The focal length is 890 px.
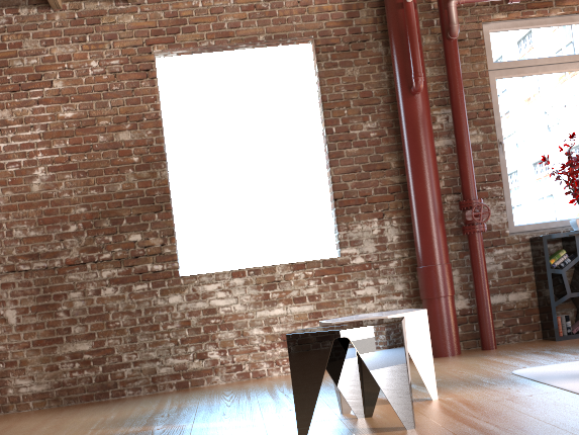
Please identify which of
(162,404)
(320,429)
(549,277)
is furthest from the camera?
(549,277)

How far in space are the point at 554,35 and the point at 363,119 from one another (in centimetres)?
183

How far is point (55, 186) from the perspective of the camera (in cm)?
706

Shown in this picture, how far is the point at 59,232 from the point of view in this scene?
7033mm

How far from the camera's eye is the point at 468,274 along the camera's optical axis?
723 cm

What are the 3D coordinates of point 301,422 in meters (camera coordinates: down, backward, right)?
(0.93, -4.01, 0.06)

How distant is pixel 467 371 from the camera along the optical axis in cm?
575

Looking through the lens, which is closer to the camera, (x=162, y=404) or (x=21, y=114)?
(x=162, y=404)

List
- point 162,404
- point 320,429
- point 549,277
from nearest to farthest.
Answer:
point 320,429 < point 162,404 < point 549,277

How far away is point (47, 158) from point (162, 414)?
8.13 ft

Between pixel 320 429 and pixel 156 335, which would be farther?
pixel 156 335

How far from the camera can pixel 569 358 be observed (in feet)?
18.8

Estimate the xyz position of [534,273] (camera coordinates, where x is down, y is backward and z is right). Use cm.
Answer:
(46, -726, 202)

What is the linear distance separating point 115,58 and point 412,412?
4.32 metres

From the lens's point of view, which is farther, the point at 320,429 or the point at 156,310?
the point at 156,310

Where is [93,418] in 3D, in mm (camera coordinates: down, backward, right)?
(1323, -5891, -1282)

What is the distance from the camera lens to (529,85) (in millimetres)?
7487

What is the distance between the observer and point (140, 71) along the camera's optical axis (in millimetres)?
7180

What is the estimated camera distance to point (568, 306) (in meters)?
7.26

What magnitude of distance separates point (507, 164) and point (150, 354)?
3.31 metres

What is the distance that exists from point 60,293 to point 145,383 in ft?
3.15

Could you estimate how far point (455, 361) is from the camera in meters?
6.43

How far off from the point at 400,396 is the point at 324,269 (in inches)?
128
